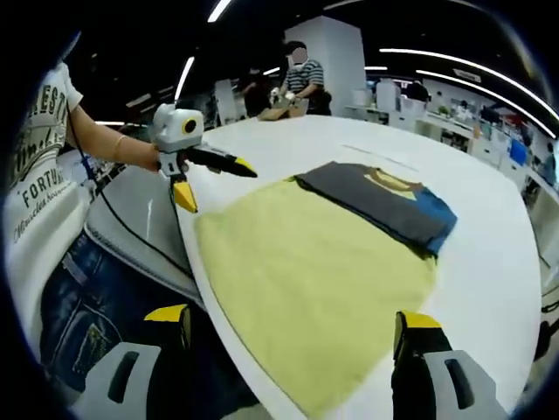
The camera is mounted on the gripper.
the spot at pixel 370,234 depth from viewpoint = 25.6 cm
more distant of the spot at pixel 393,212 / the spot at pixel 325,174 = the spot at pixel 325,174
the spot at pixel 405,134/the spot at pixel 438,276 farther from lens = the spot at pixel 405,134
range to the spot at pixel 303,283 = 21.0 cm
distance camera to the spot at pixel 249,225 = 30.5 cm
Euclidean distance the spot at pixel 249,225 to the spot at pixel 303,283 = 14.3 cm
the spot at pixel 438,276–the spot at pixel 405,134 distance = 92.2 cm
